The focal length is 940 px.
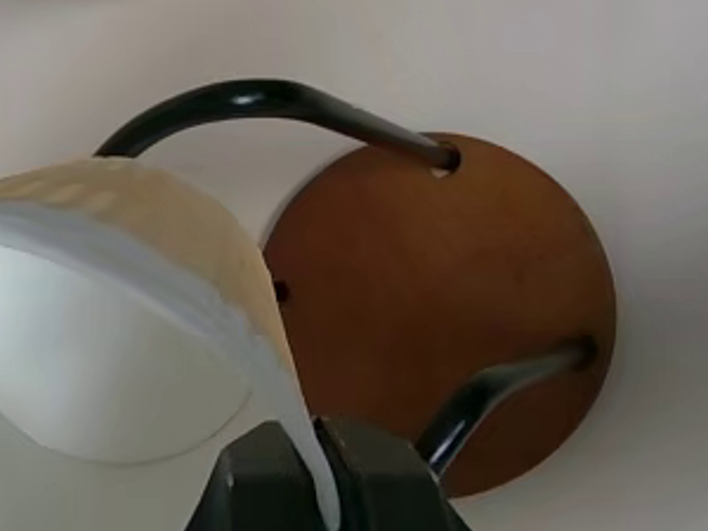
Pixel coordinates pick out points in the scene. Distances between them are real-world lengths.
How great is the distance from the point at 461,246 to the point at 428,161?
2.6cm

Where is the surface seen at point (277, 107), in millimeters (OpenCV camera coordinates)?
(-15, -30, 183)

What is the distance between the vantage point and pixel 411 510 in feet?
0.24

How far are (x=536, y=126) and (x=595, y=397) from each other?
0.08 meters

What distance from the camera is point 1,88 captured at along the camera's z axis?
1.052 ft

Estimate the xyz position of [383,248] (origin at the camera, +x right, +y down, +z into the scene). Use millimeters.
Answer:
(8, -4, 283)

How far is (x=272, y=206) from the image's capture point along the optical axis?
0.961 feet

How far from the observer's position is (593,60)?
27.0 cm

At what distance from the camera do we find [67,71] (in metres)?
0.31

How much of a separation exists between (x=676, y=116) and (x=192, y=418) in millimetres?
165

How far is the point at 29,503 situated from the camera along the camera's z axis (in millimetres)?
144

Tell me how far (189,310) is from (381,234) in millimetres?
211

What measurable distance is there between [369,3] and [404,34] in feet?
0.05

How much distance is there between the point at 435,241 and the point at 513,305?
1.12 inches

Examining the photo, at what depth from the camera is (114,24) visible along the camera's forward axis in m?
0.31

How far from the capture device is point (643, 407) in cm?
26.3

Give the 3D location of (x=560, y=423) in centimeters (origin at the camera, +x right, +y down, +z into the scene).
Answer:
(5.6, 4.4, 26.4)

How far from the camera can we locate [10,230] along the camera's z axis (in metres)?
0.07
